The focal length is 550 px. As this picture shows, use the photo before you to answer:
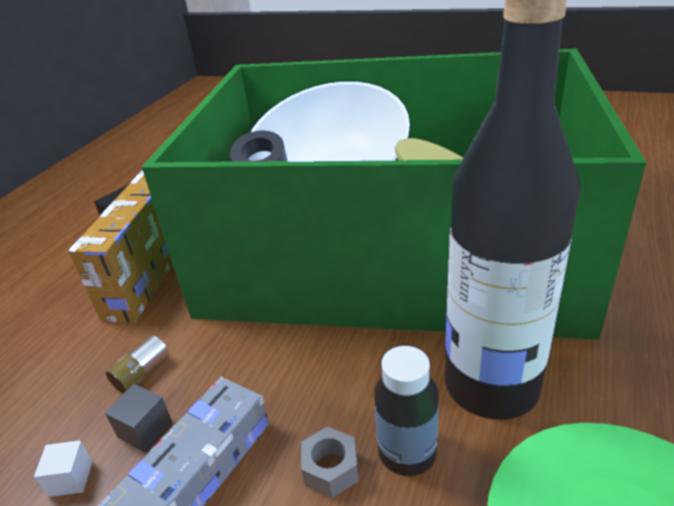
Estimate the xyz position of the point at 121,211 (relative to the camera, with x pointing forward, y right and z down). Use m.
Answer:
(0.558, -0.220, -0.042)

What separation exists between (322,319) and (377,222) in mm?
124

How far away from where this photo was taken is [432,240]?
44.9 centimetres

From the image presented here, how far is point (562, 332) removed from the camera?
48.6 cm

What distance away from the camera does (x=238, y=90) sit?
0.645 metres

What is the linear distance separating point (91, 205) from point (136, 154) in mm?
159

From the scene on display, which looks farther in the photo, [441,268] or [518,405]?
[441,268]

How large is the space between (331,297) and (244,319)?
0.096 metres

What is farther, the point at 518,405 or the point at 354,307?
the point at 354,307

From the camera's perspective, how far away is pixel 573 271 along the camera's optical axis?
44.6 centimetres

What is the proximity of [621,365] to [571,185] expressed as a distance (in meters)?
0.213

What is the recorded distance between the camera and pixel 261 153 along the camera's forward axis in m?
0.584

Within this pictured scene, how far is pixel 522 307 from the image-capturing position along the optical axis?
1.178 ft

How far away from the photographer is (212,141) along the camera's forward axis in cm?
57.4

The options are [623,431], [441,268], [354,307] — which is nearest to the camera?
[623,431]

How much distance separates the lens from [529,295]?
1.159ft

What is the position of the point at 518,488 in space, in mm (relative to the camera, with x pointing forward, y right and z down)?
(368, 119, 155)
